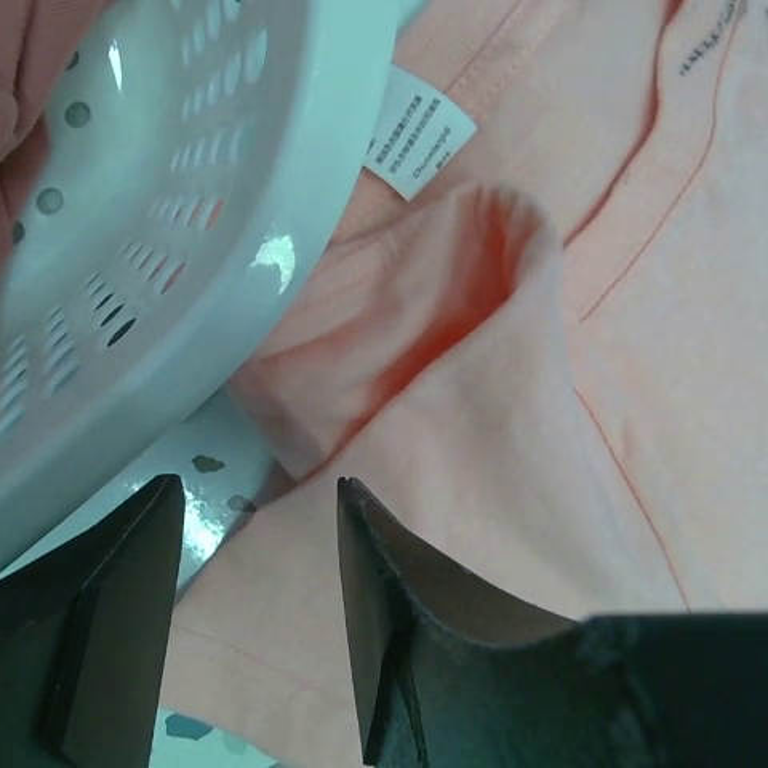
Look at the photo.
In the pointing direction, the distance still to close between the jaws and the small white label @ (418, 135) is 7.7 cm.
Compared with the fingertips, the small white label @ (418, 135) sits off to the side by 4.2 cm to the right.
